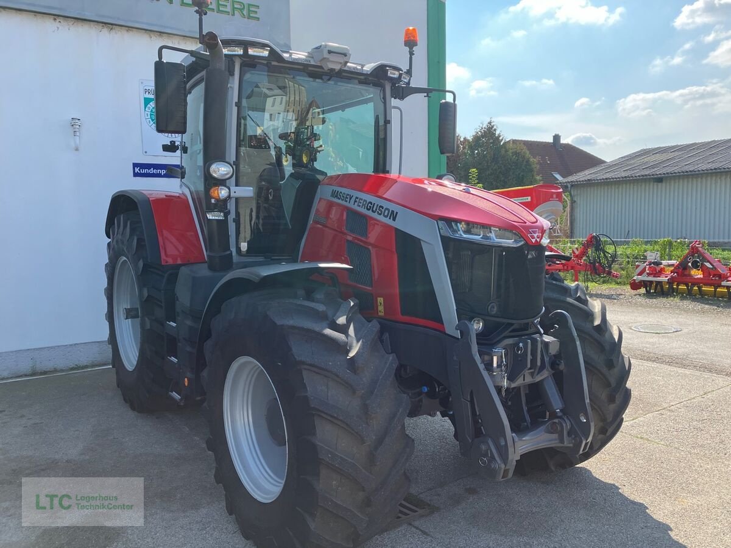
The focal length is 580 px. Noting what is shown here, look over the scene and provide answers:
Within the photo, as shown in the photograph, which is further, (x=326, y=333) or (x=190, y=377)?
(x=190, y=377)

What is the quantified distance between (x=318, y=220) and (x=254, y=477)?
148cm

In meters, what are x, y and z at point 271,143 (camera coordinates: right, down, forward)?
(-0.59, -0.82, 3.65)

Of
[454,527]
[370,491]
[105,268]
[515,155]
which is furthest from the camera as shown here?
[515,155]

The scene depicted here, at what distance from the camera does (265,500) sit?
276cm

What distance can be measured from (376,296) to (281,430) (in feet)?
2.73

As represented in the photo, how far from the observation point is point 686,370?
5820 mm

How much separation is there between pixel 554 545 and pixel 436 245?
5.07ft

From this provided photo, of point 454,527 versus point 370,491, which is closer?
point 370,491

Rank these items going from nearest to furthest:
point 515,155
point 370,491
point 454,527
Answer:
point 370,491
point 454,527
point 515,155

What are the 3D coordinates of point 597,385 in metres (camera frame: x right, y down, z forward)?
(1.29, 0.62, 3.23)

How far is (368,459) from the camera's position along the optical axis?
2.41 metres

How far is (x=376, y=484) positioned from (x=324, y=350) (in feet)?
1.95

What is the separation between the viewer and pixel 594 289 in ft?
39.6

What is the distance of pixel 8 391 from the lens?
551cm

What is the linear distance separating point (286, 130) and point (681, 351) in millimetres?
5324

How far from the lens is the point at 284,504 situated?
8.37 ft

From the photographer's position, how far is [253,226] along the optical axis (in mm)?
3711

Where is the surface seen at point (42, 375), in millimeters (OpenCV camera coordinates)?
(-3370, 1058, 6070)

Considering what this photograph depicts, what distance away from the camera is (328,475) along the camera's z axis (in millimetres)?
2379

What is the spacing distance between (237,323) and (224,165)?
1.01 metres

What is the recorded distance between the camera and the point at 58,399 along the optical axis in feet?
17.2

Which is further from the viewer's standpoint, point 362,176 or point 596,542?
point 362,176
